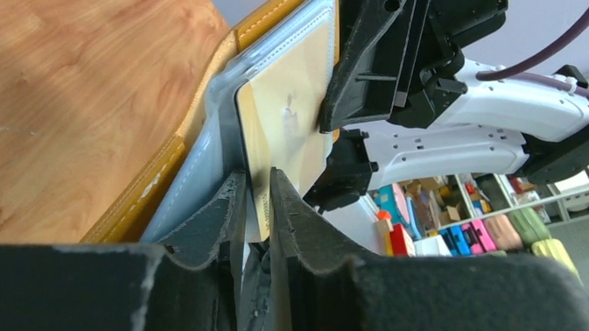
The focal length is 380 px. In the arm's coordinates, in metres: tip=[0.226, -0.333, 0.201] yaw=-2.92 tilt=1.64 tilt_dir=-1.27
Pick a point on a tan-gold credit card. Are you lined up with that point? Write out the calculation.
Tan-gold credit card: at (292, 109)
Going straight down, the gripper lands at: (19, 292)
Error right in the image ≈ -0.006 m, ignoring height (the point only appears right of the landing spot because of the viewpoint)
Error up in the image ≈ 0.018 m
Image right, in the arm's axes = (cos(yaw), sin(yaw)) = (cos(-2.92), sin(-2.92)) = (-0.976, -0.220)
Image up, in the arm's axes = (-sin(yaw), cos(yaw)) = (0.220, -0.976)
Move = error right * image right + error up * image up = -0.006 * (-0.976, -0.220) + 0.018 * (0.220, -0.976) = (0.010, -0.016) m
Goal = tip + move = (0.226, -0.333) + (0.010, -0.016) = (0.236, -0.349) m
Distance to move = sqrt(0.010^2 + (-0.016)^2) = 0.019 m
Lined up (within 0.02 m)? 0.019 < 0.02, so yes
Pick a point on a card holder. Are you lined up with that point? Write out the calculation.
Card holder: at (148, 187)
Going straight down, the gripper lands at: (19, 292)
Error right in the image ≈ -0.046 m, ignoring height (the point only appears right of the landing spot because of the viewpoint)
Error up in the image ≈ -0.033 m, ignoring height (the point only appears above the landing spot because of the viewpoint)
Image right, in the arm's axes = (cos(yaw), sin(yaw)) = (cos(-2.92), sin(-2.92)) = (-0.976, -0.220)
Image up, in the arm's axes = (-sin(yaw), cos(yaw)) = (0.220, -0.976)
Move = error right * image right + error up * image up = -0.046 * (-0.976, -0.220) + (-0.033) * (0.220, -0.976) = (0.038, 0.042) m
Goal = tip + move = (0.226, -0.333) + (0.038, 0.042) = (0.264, -0.291) m
Distance to move = sqrt(0.038^2 + 0.042^2) = 0.057 m
Lined up (within 0.02 m)? 0.057 >= 0.02, so no
